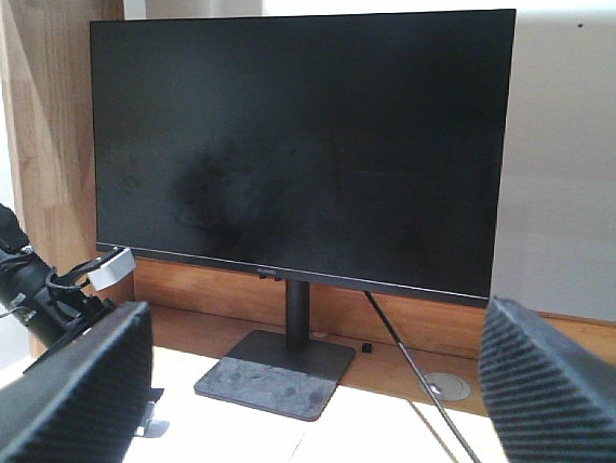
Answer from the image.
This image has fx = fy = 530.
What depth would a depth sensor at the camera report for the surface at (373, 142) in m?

The surface at (373, 142) sits about 0.618 metres away.

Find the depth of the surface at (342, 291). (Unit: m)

The depth is 0.867 metres.

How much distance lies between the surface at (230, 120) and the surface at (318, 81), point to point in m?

Around 0.126 metres.

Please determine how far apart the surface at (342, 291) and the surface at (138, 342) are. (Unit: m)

Roughly 0.764 metres.

